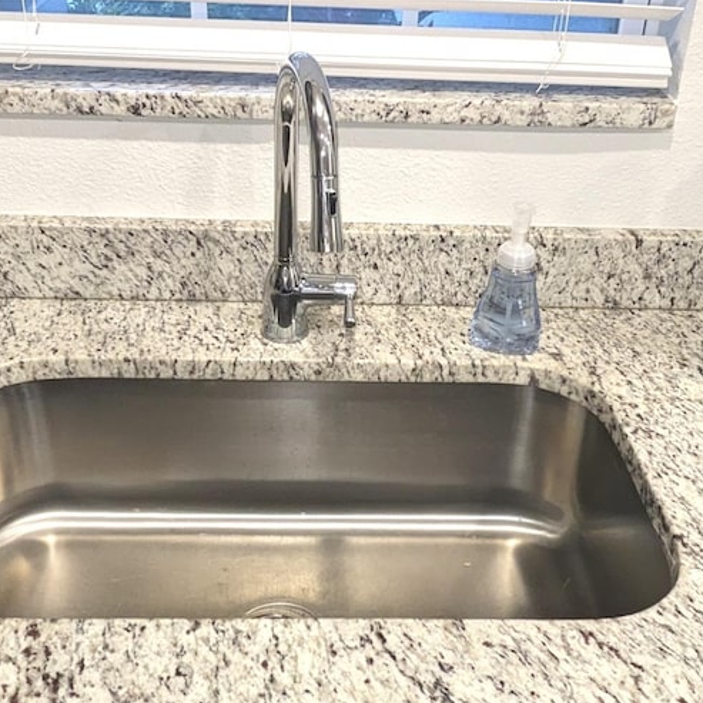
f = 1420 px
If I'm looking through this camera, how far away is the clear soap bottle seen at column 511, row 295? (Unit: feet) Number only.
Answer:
5.4
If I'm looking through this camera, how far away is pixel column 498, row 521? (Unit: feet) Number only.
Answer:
5.7
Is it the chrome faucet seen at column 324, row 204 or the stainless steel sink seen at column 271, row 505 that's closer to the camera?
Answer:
chrome faucet
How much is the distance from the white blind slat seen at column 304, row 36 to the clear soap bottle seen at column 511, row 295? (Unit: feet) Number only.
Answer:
1.3
